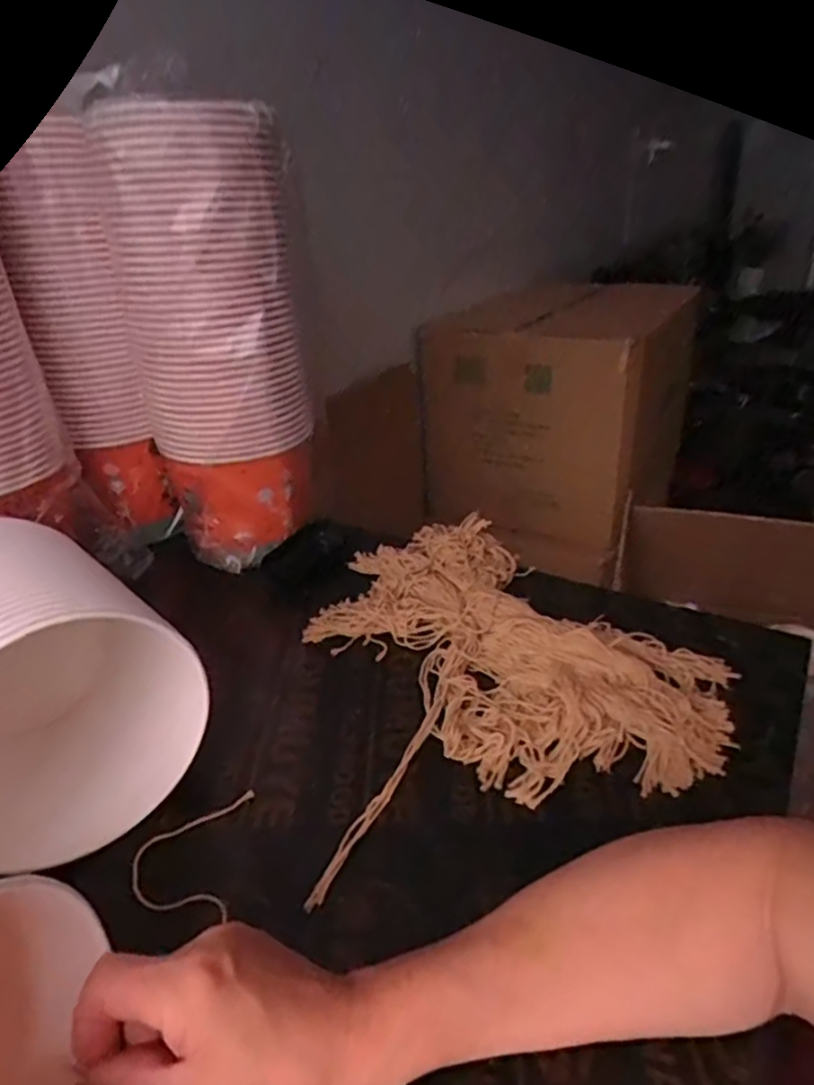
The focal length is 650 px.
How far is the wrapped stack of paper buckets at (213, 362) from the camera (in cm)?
64.5
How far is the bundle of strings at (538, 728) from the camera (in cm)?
55.6
